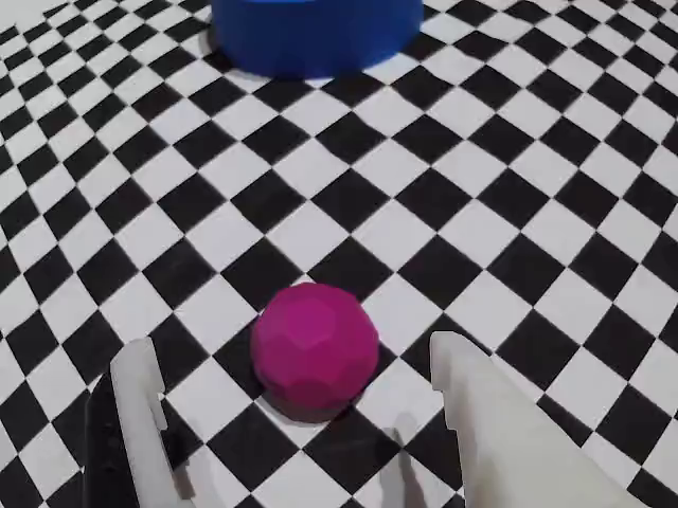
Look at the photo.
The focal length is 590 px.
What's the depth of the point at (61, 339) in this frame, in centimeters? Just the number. 16.9
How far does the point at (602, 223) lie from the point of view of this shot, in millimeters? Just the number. 193
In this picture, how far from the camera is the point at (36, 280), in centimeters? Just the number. 18.1
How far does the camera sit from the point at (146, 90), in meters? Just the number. 0.233
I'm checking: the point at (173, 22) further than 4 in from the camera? Yes.
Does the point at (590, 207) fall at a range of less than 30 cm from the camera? Yes.
